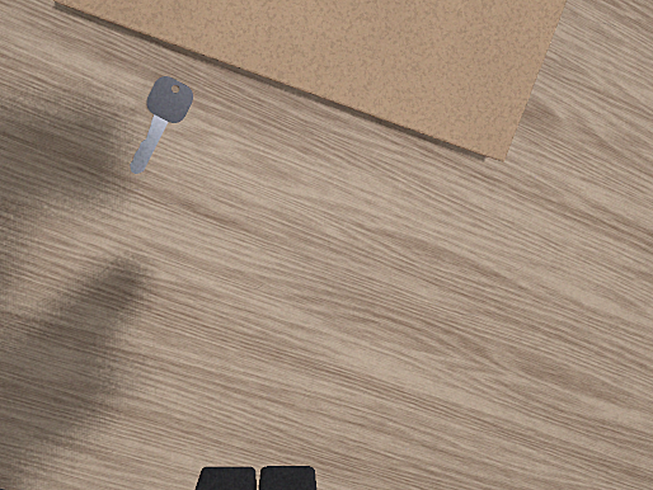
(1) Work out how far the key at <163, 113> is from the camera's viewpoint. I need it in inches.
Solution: Approximately 13.7 in.
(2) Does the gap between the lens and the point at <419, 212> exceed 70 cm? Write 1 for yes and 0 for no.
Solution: 0
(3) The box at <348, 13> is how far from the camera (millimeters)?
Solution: Approximately 334 mm.
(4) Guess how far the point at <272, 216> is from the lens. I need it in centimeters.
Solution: Approximately 37.6 cm.
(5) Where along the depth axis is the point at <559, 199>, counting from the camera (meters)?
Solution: Approximately 0.407 m.
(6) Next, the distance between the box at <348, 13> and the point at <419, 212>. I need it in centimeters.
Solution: Approximately 11.6 cm.
